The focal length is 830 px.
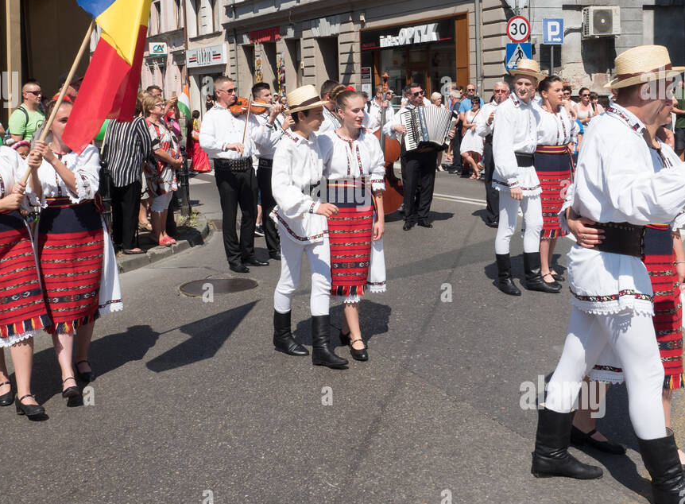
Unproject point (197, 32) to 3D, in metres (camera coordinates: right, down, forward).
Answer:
(-7.71, -11.68, 43.73)

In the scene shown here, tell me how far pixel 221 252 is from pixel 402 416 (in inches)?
239

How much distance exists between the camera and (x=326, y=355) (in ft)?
19.1

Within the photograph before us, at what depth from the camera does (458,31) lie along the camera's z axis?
23.9 m

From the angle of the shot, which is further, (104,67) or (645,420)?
(104,67)

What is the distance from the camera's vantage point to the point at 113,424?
486 cm

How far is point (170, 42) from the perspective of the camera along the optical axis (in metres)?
47.4

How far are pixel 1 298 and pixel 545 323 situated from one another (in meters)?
4.05

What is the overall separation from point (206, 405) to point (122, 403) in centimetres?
56

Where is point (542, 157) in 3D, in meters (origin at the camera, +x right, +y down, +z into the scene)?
(1.86, -0.88, 7.73)

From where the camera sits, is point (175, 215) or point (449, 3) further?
point (449, 3)

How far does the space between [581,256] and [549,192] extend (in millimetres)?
4087

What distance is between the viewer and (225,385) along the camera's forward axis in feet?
17.9

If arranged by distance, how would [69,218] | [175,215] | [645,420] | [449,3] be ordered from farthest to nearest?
[449,3] → [175,215] → [69,218] → [645,420]

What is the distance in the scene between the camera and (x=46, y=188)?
17.2 ft

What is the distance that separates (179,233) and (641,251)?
857cm

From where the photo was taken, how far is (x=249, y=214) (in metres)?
9.52

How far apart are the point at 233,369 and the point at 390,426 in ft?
4.98

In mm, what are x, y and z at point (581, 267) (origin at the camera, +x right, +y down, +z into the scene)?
(1068, 69, 3743)

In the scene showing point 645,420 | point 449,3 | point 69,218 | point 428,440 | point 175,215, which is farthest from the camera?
point 449,3

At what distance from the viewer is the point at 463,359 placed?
579cm

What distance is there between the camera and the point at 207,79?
142 ft

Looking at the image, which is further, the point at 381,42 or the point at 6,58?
the point at 381,42
